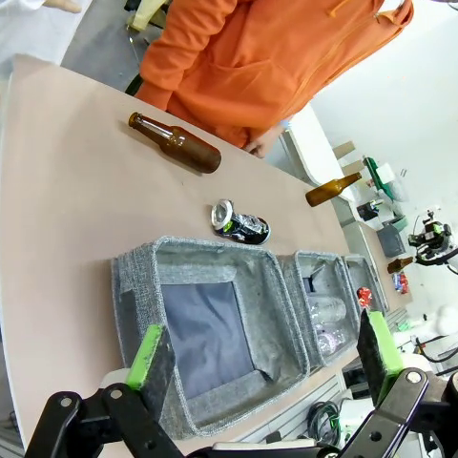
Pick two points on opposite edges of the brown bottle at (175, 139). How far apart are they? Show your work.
Actual size ≈ 5.1 cm
Opposite edges: (167, 153), (182, 128)
Size in the image = √((182 - 167)² + (153 - 128)²) = 29 px
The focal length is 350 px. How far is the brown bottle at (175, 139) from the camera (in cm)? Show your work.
Distance from the camera = focal length × actual size / size in the image = 350 × 5.1 / 29 = 61.6 cm
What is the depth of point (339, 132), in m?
3.432
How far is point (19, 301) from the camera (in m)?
0.317
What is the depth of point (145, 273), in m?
0.355
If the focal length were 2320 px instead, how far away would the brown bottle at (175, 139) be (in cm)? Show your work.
Distance from the camera = focal length × actual size / size in the image = 2320 × 5.1 / 29 = 408.0 cm
